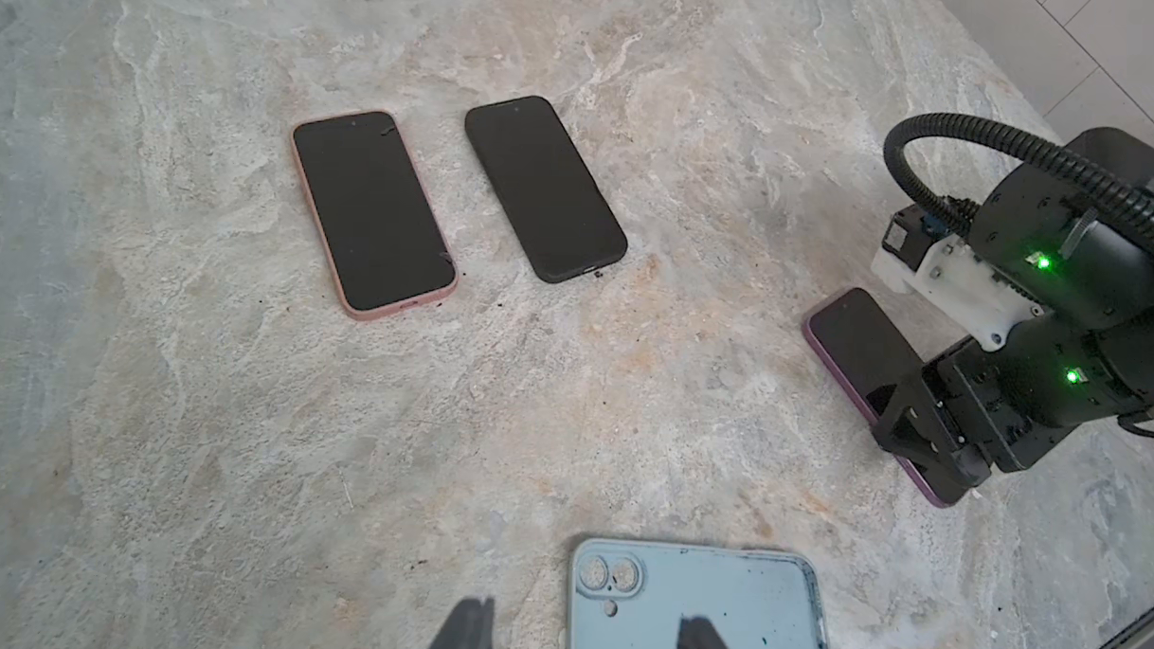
Packing a shelf left to right in the order shown in the photo, does the pink-edged phone at (368, 199) go in before or after the black phone at (545, 188)?
Answer:
before
To centre the pink-edged phone at (368, 199) in a zoomed-in view, which direction should the image itself be dragged, left or right?
Answer:
right
Scanning sideways across the image, starting from which edge, left or right, would the light blue phone case at (753, 590) turn up sooner?
Answer:
right
If an outpainting tool extended the scene outward past the black phone at (545, 188), away from the purple-edged phone at (854, 337), which border would grow, right or left?
Answer:
left
Cropping away the upper part of the picture bit by bit, which of the purple-edged phone at (854, 337) or the pink-edged phone at (368, 199) is the last to remain?
Answer:
the purple-edged phone
